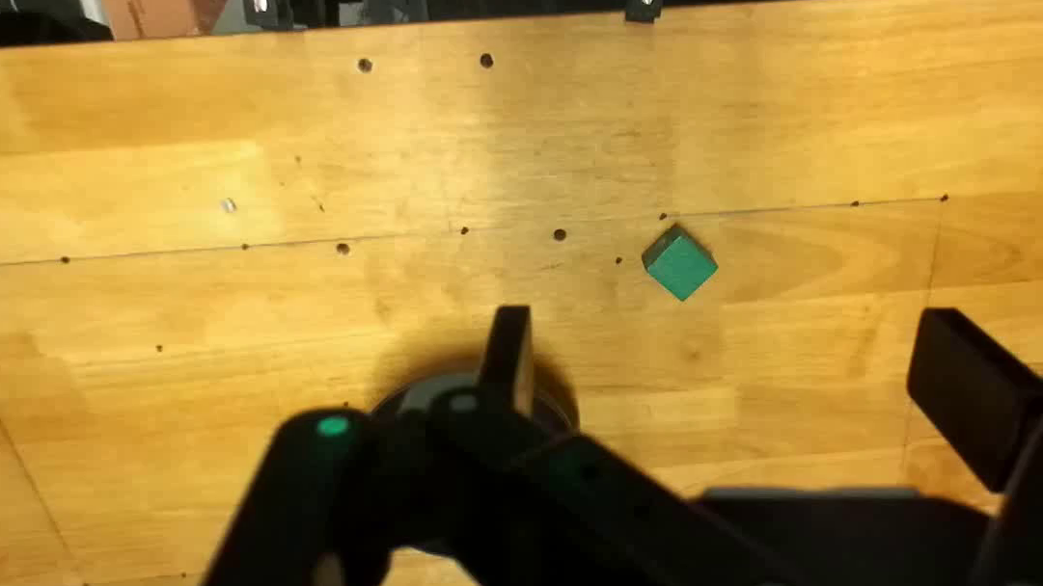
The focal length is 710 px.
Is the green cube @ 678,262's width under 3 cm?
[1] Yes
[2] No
[2] No
